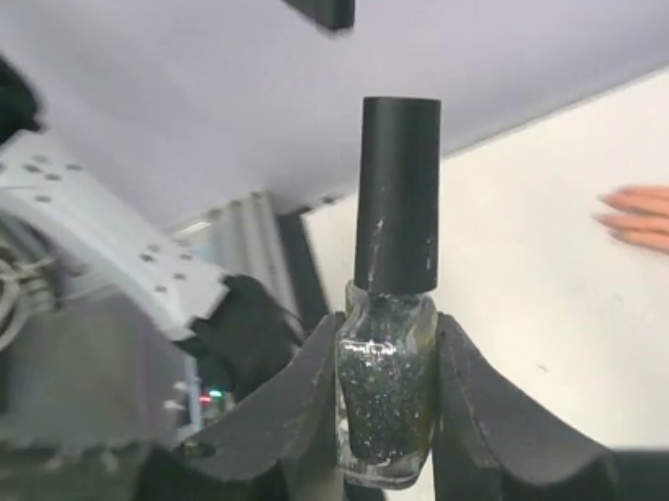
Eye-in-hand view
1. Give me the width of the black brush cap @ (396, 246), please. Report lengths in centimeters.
1.4 centimeters.
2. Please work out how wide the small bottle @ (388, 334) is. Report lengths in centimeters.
1.5 centimeters.
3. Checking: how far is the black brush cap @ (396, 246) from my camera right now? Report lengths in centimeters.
11.3 centimeters.
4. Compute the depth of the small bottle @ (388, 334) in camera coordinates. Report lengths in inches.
4.2 inches.
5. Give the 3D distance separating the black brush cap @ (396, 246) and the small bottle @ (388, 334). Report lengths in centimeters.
1.6 centimeters.
